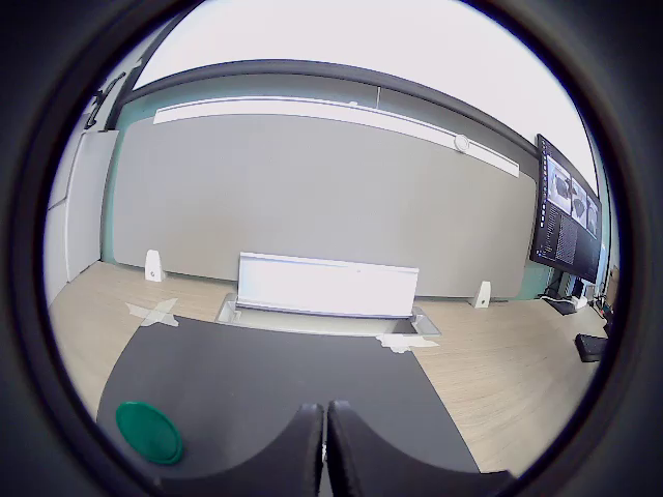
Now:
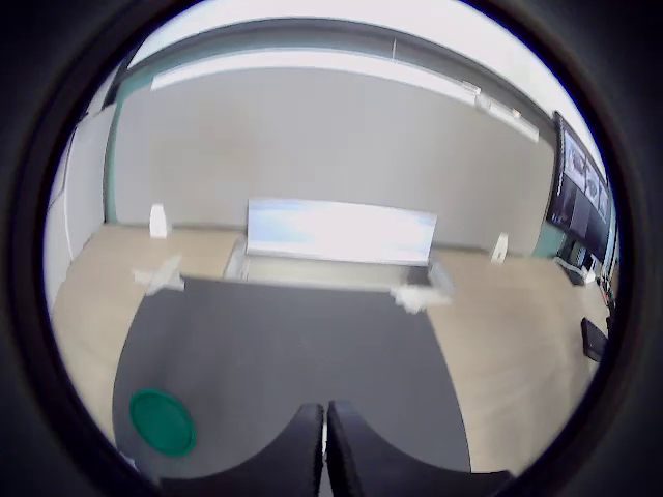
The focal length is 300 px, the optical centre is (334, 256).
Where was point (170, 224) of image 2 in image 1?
[164, 271]
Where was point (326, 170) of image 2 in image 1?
[314, 226]
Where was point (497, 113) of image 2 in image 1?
[477, 152]
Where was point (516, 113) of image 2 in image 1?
[495, 149]
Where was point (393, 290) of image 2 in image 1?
[379, 335]
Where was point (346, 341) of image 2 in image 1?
[336, 377]
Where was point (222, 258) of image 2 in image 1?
[214, 308]
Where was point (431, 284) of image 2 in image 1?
[416, 331]
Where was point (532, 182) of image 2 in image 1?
[514, 223]
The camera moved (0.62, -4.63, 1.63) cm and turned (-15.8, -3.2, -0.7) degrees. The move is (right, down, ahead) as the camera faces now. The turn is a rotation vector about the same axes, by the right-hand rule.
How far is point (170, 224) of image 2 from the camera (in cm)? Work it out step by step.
In image 1: (164, 271)
Lens distortion: too large to triangulate
Depth by eye ≈ 45.1 cm
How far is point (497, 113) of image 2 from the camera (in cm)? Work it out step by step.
In image 1: (477, 152)
Lens distortion: too large to triangulate
Depth by eye ≈ 37.3 cm
